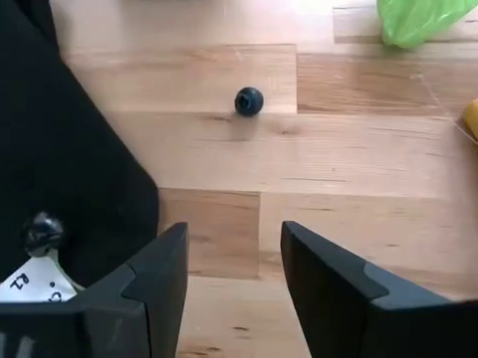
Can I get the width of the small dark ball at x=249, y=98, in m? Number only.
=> 0.015
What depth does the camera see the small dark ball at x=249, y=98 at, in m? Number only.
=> 0.168
